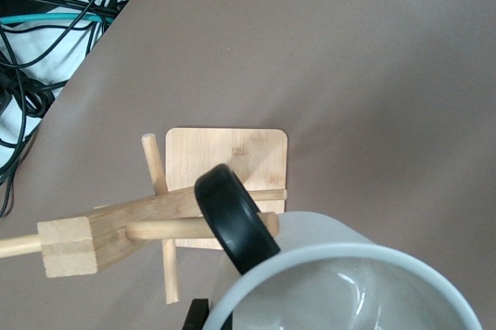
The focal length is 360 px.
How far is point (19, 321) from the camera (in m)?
0.56
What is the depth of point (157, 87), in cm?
48.6
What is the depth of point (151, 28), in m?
0.48
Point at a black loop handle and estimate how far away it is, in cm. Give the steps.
Pixel: (228, 209)
Opposite edges: (206, 173), (260, 261)
Size in the image = sqrt((260 - 206)^2 + (261 - 173)^2) = 103 px
Actual size: about 3.5 cm
Distance from the camera = focal length * actual size / size in the image = 360 * 3.5 / 103 = 12.2 cm
